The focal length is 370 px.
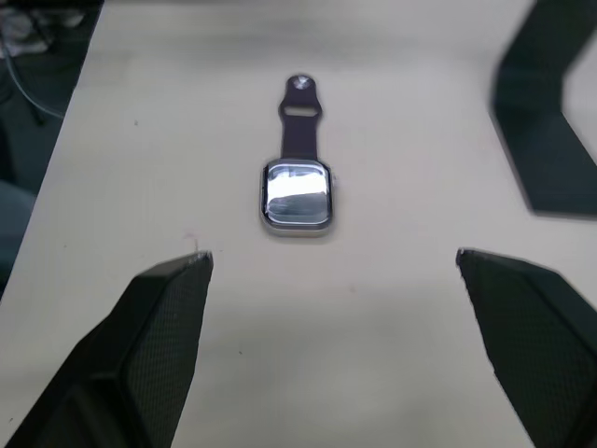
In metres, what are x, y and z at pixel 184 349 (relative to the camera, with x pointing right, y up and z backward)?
(-0.024, -0.026, -0.077)

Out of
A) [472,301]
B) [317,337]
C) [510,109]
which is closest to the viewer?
[472,301]

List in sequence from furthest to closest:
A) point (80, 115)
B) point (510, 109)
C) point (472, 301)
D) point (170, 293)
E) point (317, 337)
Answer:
point (510, 109), point (80, 115), point (317, 337), point (472, 301), point (170, 293)

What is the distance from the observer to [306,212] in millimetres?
162

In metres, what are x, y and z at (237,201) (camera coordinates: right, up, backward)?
(-0.028, 0.010, -0.167)

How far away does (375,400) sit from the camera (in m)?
0.114

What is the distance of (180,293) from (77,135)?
15.0cm

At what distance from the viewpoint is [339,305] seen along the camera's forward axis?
13.8 centimetres

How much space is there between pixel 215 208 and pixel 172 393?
10.1cm

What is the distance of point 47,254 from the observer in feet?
0.475

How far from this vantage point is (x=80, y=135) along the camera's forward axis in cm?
18.4

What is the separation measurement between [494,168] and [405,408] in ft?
0.475

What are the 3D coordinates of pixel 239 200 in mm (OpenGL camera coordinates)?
(-27, 11, -167)

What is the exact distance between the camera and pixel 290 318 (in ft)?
0.431

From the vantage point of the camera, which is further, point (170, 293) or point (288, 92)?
point (288, 92)

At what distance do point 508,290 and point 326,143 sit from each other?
0.134m

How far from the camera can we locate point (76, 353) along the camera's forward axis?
0.060m

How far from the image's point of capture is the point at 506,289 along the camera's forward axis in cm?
8.0

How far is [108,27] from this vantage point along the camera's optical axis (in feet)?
0.813

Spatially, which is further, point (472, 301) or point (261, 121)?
point (261, 121)

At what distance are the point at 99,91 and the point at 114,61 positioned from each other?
0.104 ft

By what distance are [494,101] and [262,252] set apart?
0.191 meters

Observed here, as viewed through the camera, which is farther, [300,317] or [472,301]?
[300,317]
